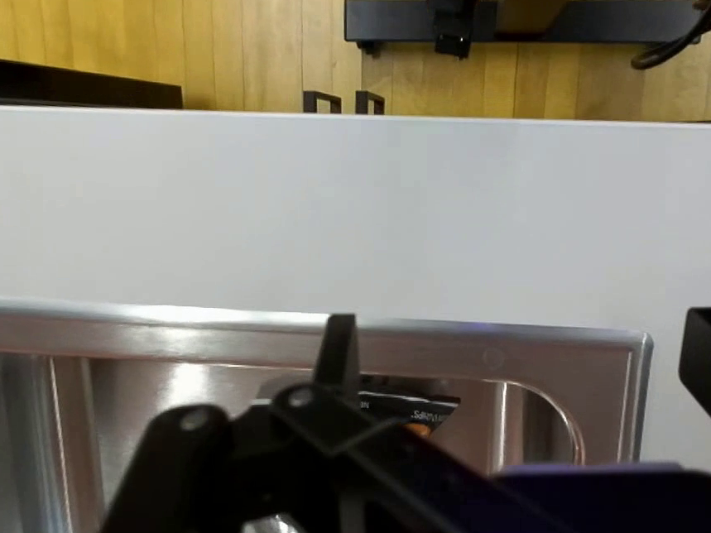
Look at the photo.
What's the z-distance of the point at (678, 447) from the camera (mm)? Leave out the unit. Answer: 332
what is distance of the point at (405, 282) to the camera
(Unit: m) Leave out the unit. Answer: 0.339
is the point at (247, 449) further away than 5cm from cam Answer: Yes
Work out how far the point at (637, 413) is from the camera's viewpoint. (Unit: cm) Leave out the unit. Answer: 33.0
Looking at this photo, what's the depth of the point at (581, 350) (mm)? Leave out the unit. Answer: 326
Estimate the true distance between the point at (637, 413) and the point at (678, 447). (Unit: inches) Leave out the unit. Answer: 1.3
